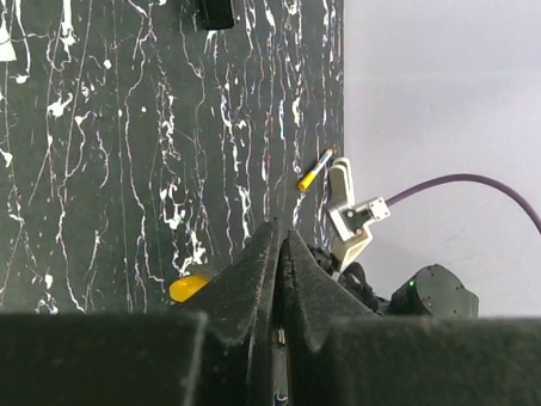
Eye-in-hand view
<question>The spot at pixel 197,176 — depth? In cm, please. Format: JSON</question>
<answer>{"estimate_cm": 44.5}</answer>
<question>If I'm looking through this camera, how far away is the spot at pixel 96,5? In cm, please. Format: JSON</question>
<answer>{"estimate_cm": 31.9}</answer>
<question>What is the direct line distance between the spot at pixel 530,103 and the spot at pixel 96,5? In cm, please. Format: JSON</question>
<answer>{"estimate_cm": 72.9}</answer>
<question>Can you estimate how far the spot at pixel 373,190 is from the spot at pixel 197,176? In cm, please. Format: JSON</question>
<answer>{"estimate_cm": 54.1}</answer>
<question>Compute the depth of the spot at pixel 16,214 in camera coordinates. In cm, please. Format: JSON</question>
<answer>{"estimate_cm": 27.7}</answer>
